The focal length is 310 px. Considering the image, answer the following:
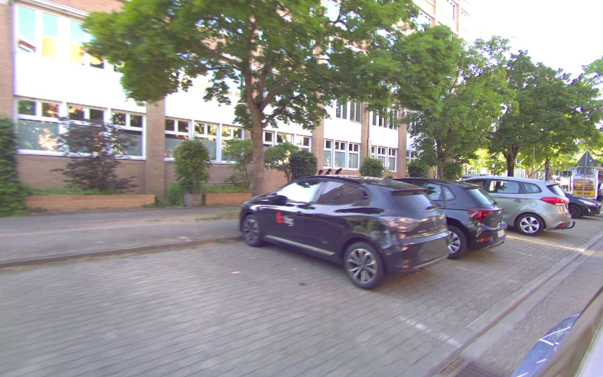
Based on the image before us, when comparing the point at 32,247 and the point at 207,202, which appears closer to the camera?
the point at 32,247

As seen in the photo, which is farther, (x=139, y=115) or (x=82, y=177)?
(x=139, y=115)

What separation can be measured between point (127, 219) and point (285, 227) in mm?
4927

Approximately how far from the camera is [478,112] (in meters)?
14.3

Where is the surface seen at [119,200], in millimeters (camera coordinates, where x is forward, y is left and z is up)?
(10328, 6019, -398)

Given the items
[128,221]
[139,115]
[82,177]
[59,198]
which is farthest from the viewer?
[139,115]

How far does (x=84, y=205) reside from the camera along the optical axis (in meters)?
9.71

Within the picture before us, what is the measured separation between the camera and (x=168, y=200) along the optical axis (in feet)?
42.2

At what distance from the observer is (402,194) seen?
423 cm

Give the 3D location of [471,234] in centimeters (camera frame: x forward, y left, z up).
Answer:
(571, -306, -80)

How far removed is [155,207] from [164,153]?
5499mm

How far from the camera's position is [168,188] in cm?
1311

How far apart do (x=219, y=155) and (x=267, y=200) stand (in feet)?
41.7

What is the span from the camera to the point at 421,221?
13.4 feet

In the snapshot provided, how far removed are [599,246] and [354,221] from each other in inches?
291

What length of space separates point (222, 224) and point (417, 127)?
13.5 m

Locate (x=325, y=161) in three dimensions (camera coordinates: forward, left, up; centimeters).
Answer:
(2354, -179, 196)

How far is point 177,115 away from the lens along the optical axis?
16.1 metres

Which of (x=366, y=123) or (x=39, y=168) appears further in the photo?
(x=366, y=123)

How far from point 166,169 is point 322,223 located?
13214 mm

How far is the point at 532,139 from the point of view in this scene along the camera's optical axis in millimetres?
24987

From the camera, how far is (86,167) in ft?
35.9

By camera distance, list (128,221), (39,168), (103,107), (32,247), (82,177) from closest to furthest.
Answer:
(32,247), (128,221), (82,177), (39,168), (103,107)
